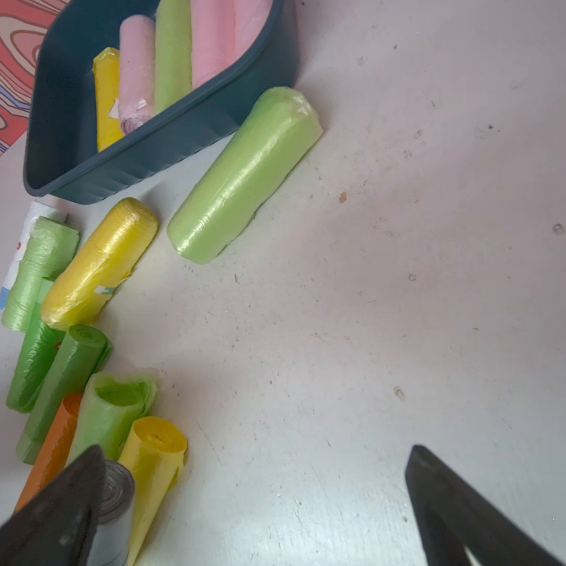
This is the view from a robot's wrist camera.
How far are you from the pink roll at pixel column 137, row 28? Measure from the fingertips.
431 mm

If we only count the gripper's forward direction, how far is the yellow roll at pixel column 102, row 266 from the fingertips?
240 mm

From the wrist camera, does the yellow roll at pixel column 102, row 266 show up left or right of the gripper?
Left

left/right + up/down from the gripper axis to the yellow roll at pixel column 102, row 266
Left 162 mm, down 46 mm

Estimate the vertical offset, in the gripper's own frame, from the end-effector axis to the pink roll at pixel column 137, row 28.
Up 167 mm

